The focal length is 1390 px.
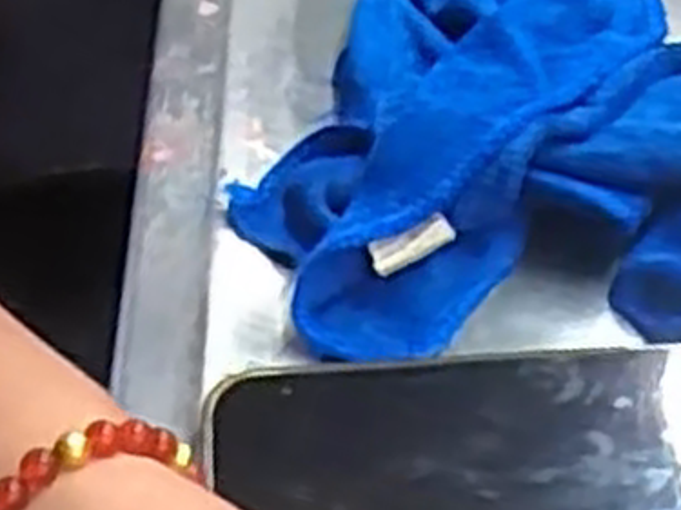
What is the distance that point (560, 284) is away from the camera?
395mm

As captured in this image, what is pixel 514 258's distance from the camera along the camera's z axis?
394 mm

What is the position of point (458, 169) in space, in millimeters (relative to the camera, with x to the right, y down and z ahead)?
(32, -23, 378)

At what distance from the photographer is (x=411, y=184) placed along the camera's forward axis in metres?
0.38

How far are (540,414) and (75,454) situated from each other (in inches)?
5.78

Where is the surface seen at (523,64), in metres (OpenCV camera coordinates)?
(0.053, -0.055, 0.402)

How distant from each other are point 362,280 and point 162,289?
5.5cm

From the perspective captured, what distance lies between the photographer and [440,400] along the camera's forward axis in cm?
35.1

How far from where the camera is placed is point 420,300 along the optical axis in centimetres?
38.5

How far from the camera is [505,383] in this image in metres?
0.35

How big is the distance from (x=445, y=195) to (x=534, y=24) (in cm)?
6.9

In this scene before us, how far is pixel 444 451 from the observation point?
33.8cm

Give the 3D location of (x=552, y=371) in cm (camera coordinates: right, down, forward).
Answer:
(5.5, 3.0, 35.4)

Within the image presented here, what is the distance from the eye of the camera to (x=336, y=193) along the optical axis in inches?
15.84

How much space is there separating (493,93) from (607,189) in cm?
4.2

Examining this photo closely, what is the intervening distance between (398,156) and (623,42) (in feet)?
0.29

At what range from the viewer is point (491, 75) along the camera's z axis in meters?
0.40

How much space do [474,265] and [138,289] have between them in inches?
3.65
